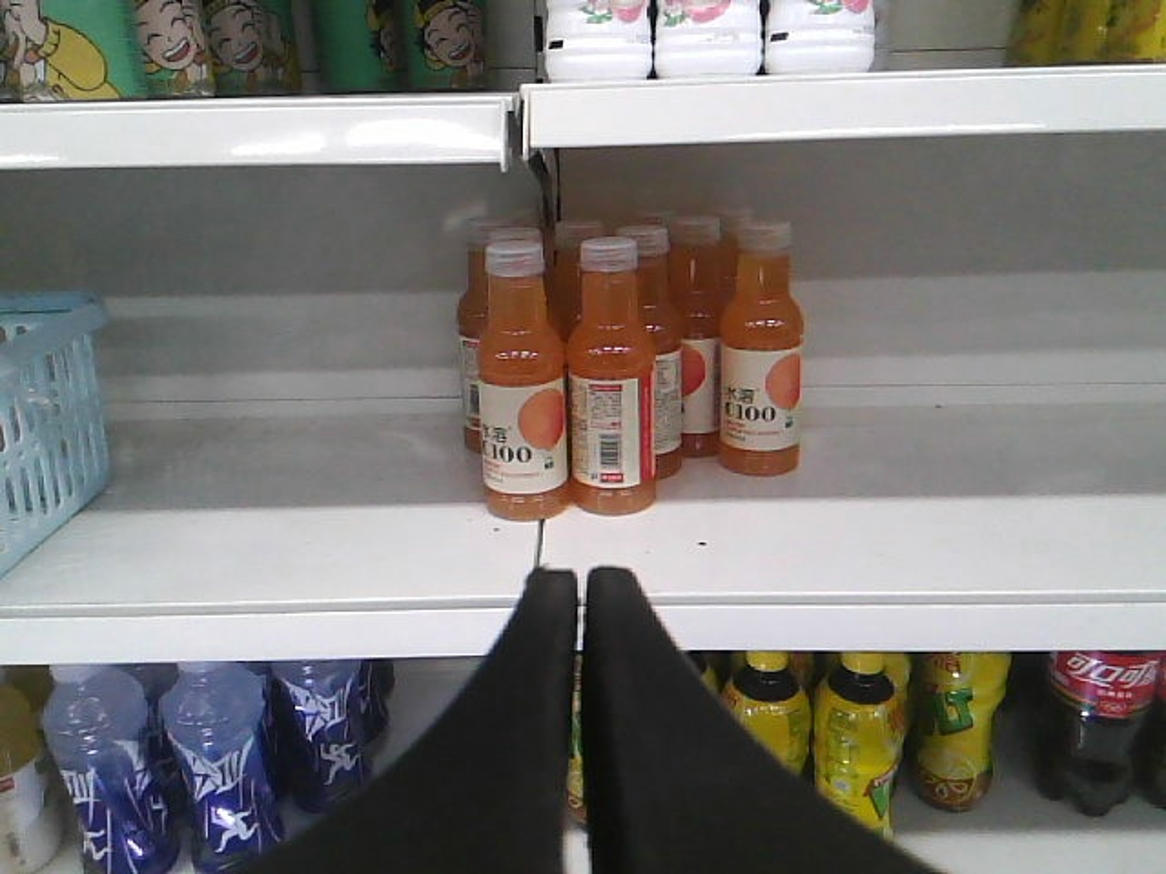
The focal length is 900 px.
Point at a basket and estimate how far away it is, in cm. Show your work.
Location: (55, 450)
Opposite edges: (54, 294), (54, 530)
Apparent span = 530 - 294 = 236 px
Actual span ≈ 18.7 cm
Distance from the camera = focal length * actual span / apparent span = 900 * 18.7 / 236 = 71.3 cm
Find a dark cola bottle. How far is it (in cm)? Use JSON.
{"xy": [1099, 701], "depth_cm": 72.0}
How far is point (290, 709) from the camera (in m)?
0.747
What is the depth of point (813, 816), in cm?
6.6
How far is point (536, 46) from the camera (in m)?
0.721
